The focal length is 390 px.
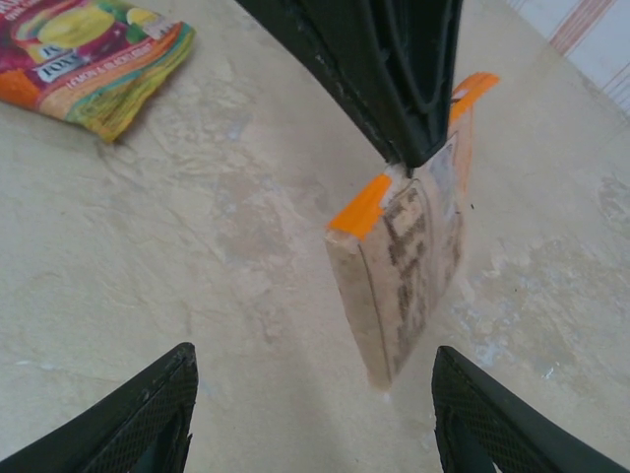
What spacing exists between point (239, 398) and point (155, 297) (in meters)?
0.067

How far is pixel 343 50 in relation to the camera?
2.95 inches

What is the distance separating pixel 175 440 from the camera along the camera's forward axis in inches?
3.35

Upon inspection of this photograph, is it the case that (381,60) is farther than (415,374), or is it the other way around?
(415,374)

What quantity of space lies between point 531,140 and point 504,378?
0.256 meters

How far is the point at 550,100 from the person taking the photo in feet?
1.443

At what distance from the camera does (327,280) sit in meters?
0.233

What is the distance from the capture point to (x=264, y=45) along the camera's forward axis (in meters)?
0.347

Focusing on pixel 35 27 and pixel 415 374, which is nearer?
pixel 415 374

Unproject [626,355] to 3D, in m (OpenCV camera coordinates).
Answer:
(0.215, 0.083, 0.264)

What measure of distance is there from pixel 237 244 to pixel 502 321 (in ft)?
0.579

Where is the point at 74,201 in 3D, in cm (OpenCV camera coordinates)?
(-13.4, -1.8, 21.7)

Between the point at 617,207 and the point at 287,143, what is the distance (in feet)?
1.027

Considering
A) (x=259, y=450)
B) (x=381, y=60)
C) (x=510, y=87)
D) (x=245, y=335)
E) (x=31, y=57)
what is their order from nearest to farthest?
(x=381, y=60) → (x=259, y=450) → (x=245, y=335) → (x=31, y=57) → (x=510, y=87)

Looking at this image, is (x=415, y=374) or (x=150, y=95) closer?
(x=415, y=374)

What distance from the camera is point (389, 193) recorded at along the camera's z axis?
0.093 m

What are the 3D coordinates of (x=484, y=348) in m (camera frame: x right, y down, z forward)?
(0.106, 0.070, 0.236)

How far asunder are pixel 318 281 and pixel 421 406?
0.088 m

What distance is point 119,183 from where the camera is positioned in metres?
0.231

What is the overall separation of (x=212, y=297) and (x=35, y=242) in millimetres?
94

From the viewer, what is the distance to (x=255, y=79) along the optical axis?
318mm

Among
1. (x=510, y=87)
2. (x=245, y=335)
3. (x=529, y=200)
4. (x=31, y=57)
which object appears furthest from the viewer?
(x=510, y=87)

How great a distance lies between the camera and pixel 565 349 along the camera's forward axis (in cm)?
25.2
